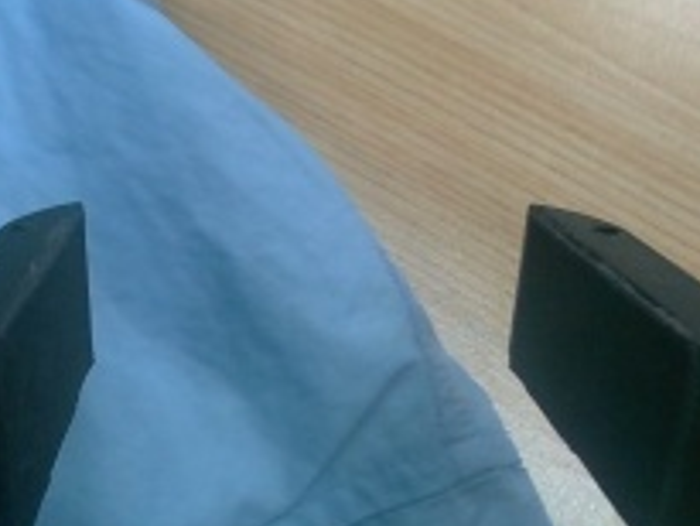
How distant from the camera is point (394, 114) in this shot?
16.0 centimetres

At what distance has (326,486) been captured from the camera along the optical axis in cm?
11.0

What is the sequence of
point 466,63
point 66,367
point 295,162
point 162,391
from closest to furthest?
1. point 66,367
2. point 162,391
3. point 295,162
4. point 466,63

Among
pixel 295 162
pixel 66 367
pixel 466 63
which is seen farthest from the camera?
pixel 466 63

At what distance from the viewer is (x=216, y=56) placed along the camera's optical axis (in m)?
0.161

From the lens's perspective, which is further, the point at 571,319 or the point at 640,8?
the point at 640,8

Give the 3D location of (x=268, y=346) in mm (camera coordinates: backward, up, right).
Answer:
(-123, -14, -14)

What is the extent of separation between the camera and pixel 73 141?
0.145 metres

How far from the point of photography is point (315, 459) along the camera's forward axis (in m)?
0.113

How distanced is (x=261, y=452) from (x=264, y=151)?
0.058 m

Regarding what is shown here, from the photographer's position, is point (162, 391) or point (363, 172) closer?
point (162, 391)

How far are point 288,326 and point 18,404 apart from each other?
59 millimetres

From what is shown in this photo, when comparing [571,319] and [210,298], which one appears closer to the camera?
[571,319]

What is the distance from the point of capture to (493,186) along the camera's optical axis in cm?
15.6

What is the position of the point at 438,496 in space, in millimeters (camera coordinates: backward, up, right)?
(-110, -33, 12)

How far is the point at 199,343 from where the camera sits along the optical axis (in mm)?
125

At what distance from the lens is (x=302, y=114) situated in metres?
0.157

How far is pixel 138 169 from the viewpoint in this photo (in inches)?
5.55

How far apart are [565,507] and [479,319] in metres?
0.035

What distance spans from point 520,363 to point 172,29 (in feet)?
0.335

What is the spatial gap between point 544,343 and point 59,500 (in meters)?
0.071

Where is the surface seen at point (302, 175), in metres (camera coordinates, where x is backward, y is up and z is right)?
(-0.143, 0.017, -0.010)

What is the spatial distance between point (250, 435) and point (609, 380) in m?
0.054
